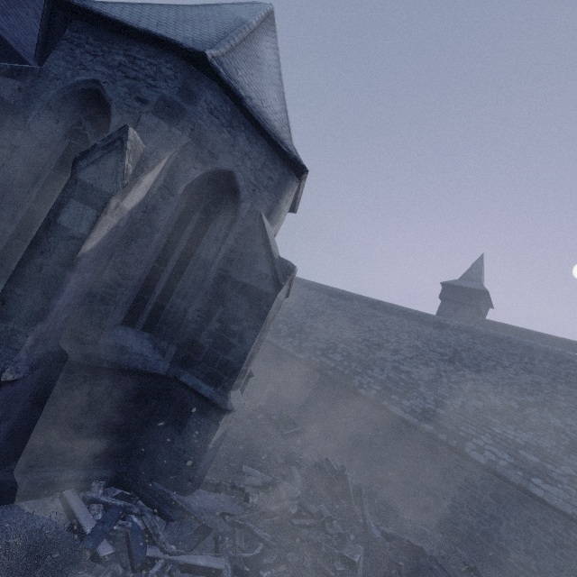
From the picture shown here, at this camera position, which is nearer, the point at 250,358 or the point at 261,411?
the point at 250,358

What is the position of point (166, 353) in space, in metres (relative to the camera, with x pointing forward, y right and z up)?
(5.76, -2.44, -1.31)

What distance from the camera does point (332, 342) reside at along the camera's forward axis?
1773 cm

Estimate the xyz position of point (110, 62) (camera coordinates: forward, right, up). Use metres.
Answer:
(4.82, -2.98, 3.77)

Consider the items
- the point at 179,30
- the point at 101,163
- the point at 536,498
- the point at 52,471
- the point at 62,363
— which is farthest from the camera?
the point at 536,498

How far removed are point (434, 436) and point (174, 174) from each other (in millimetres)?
12294

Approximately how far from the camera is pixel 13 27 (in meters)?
7.11

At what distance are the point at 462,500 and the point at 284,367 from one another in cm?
990

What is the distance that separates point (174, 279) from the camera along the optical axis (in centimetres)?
588

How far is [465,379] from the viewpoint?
44.4ft

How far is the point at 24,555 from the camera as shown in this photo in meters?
3.43

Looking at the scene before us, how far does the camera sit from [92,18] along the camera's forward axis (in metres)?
4.91

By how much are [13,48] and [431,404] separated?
682 inches

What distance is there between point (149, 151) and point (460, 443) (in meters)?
13.1

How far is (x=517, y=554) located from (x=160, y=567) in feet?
34.7

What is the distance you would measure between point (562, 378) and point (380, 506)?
1057cm

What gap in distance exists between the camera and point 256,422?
11539mm

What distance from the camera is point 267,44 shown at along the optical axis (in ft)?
24.0

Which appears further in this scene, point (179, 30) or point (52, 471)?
point (179, 30)

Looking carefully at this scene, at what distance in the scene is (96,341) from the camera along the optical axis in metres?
4.77

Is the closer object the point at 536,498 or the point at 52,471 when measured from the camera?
the point at 52,471

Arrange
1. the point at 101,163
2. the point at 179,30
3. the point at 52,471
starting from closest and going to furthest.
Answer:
the point at 101,163, the point at 52,471, the point at 179,30

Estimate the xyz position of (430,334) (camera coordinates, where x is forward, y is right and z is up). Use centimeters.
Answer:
(1747, 860, -281)
